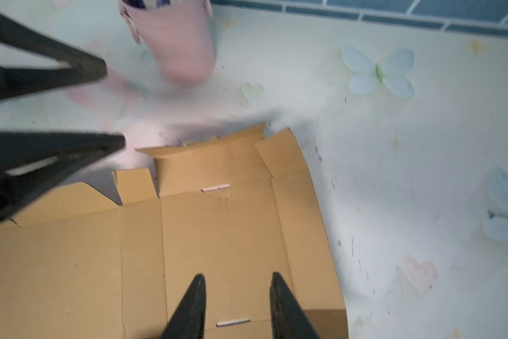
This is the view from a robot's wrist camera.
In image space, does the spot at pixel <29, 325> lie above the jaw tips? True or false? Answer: False.
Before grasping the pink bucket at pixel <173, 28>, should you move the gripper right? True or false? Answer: false
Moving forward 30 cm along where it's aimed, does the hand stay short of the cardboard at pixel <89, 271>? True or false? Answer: false
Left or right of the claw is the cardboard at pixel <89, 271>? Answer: Hmm, left.
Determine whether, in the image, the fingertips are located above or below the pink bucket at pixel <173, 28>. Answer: In the image, the fingertips are below the pink bucket at pixel <173, 28>.
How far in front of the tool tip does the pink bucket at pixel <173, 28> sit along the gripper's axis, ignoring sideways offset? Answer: Estimated 21.3 cm.
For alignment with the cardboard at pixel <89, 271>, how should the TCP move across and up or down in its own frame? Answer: You'd move 18.4 cm left and 13.8 cm down.
